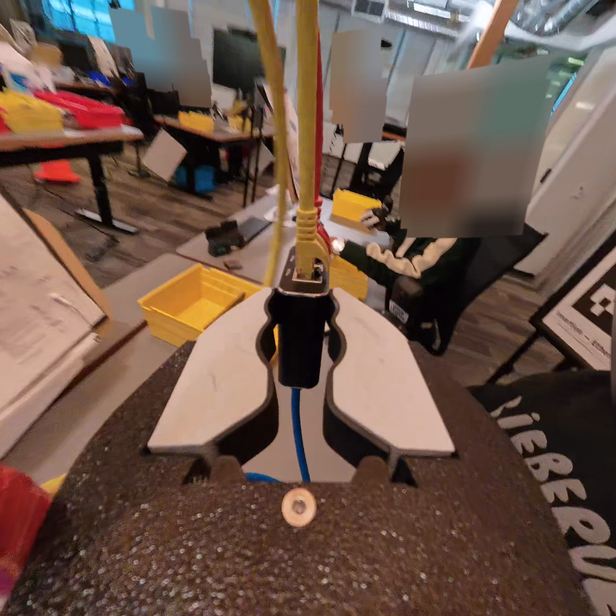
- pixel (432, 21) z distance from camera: 485.7 centimeters.
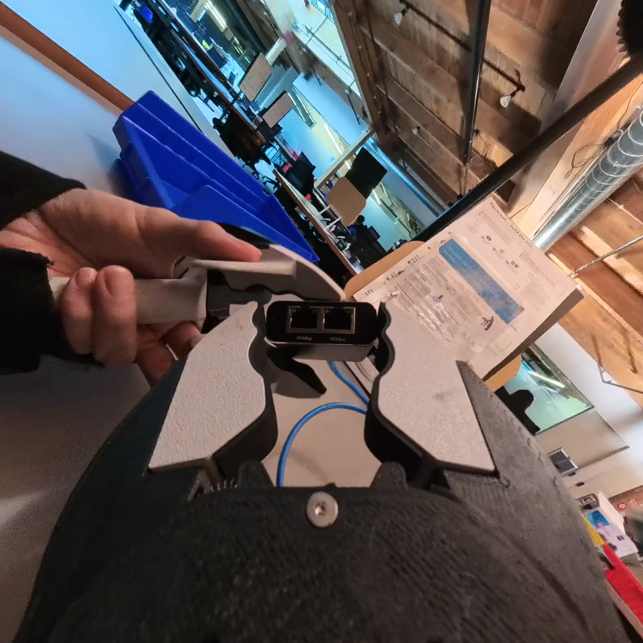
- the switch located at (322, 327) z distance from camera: 12.7 centimeters.
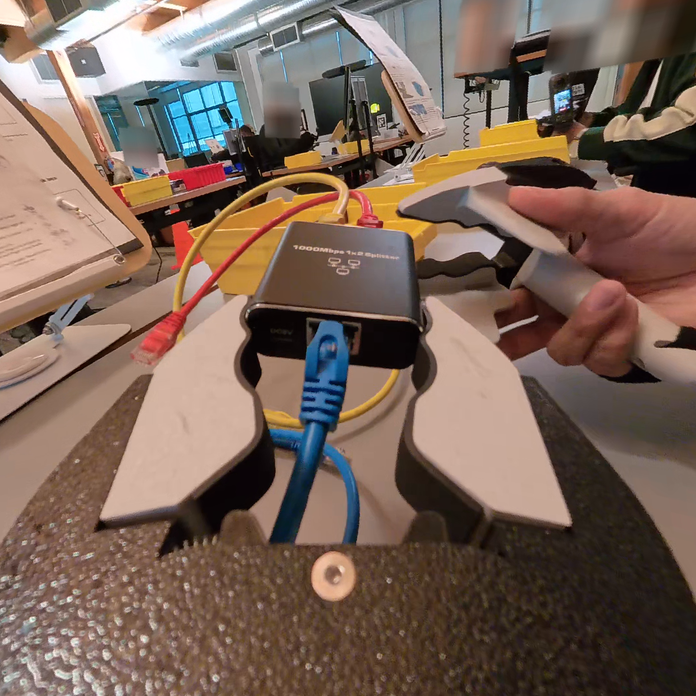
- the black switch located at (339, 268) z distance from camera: 12.2 centimeters.
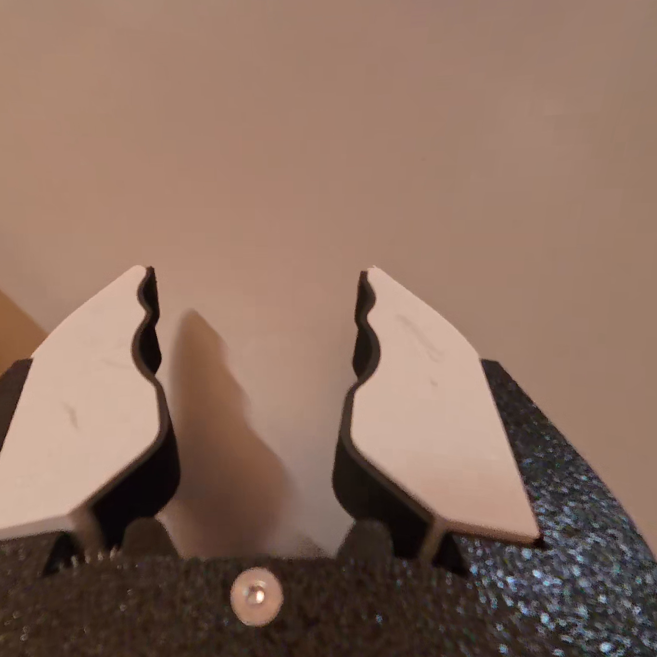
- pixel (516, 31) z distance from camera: 21.7 centimeters.
